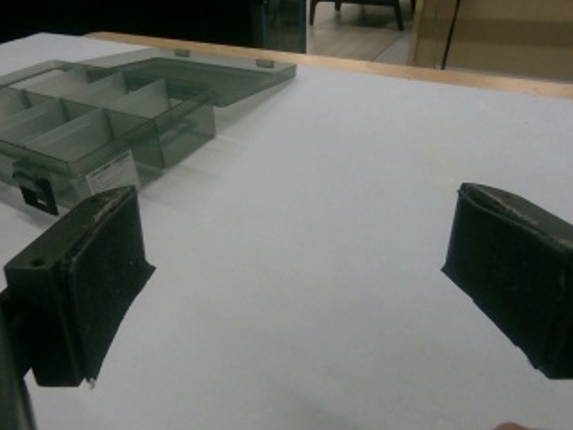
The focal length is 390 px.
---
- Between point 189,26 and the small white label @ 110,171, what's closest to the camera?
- The small white label @ 110,171.
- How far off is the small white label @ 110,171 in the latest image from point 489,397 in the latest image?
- 21.7 centimeters.
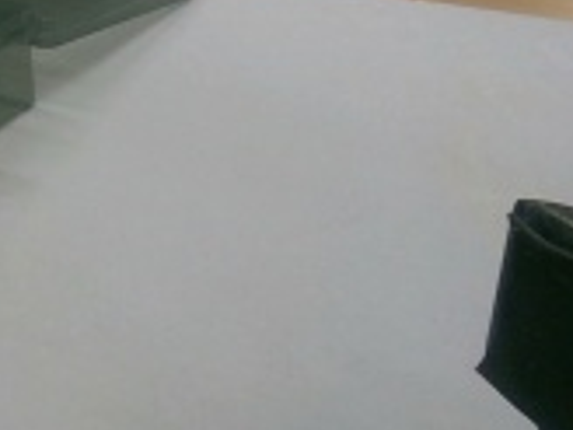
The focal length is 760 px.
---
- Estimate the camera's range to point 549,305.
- 9.5 centimeters.
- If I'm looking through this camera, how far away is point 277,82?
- 33.6 centimeters.
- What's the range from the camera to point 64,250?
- 23.2 centimeters.
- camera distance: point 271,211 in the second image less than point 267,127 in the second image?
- Yes.
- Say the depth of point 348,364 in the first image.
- 15.8 centimeters.
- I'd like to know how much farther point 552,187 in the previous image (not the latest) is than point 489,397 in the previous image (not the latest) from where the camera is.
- 10.1 centimeters.
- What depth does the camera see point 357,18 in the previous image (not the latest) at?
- 352.0 centimeters.
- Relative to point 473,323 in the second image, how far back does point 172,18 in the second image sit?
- 17.6 centimeters.
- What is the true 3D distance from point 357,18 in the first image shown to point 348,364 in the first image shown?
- 387.4 centimeters.
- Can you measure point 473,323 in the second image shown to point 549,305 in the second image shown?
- 12.6 centimeters.
